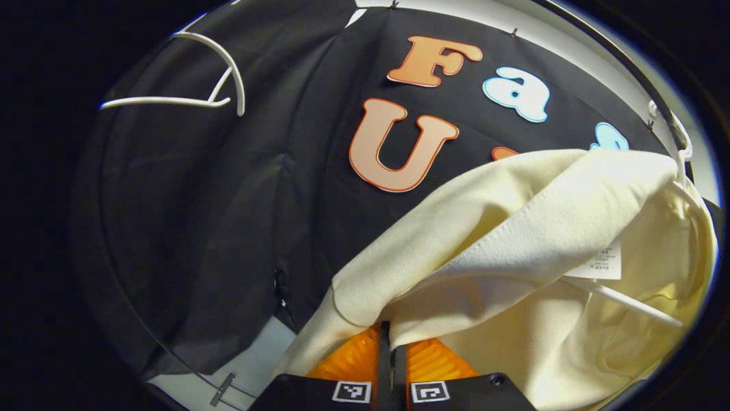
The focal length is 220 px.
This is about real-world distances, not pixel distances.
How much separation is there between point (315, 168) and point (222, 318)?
2.684 ft

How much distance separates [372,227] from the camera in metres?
0.69

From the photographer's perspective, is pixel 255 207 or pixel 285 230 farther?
pixel 285 230

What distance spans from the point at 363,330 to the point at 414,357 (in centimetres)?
3.7

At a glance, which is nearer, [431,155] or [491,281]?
[491,281]

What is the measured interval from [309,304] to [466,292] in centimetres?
99.0

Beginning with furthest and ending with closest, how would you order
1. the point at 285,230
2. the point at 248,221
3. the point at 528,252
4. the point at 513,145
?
the point at 285,230 → the point at 248,221 → the point at 513,145 → the point at 528,252

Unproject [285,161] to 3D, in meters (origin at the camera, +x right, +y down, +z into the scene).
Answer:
(-0.304, -0.191, 0.775)

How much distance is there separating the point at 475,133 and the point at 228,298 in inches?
43.57

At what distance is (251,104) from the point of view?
0.57 metres

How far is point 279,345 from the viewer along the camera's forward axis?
0.86 metres

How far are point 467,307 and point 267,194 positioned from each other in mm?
809

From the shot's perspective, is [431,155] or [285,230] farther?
[285,230]

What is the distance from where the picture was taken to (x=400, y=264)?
102mm

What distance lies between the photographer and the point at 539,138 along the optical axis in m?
0.46

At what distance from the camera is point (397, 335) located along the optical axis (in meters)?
0.10

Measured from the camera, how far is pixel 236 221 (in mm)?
689

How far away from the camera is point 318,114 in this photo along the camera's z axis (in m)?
0.74

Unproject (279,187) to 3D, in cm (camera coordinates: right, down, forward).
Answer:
(-33.2, -8.3, 80.1)

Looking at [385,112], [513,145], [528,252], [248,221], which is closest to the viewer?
[528,252]

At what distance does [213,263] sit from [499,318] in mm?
846

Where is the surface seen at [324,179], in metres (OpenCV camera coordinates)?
(-0.147, -0.108, 0.780)

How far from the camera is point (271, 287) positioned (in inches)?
35.76
